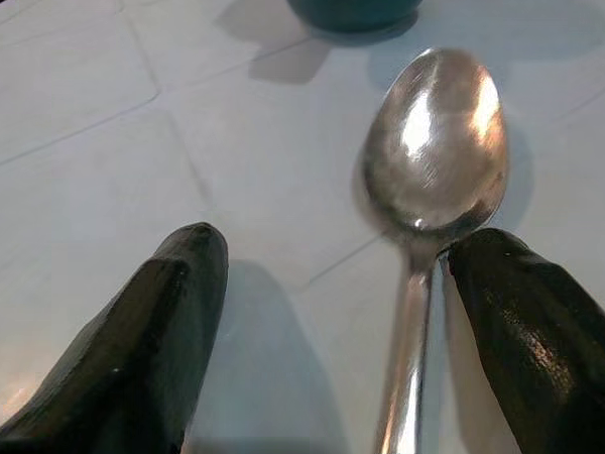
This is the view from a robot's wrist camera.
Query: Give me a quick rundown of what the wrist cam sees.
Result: A shiny metal spoon lies on a pale surface with thin lines across it, its handle running off the bottom edge. Two gripper fingers come in from the lower corners, with the right one close to the spoon's neck. Part of a rounded object shows at the top edge.
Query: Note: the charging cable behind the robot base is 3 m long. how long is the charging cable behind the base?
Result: 3 m, per the note.
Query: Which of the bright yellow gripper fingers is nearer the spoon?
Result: The fingers are black, not yellow, and the right one is nearer the spoon.
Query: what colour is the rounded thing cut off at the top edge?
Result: It's dark teal.
Query: Need to know the nearer one: the spot at [6, 358] or the spot at [87, 177].
Result: spot at [6, 358]
Query: In three-dimensional space, how far apart are the spot at [562, 353] and the shiny steel spoon at pixel [436, 151], in centimeters? Leave out the unit.
Result: 5.8
Query: Depth estimate for the spot at [562, 353], please. Measure in centimeters. Leave out the unit.
Result: 6.0
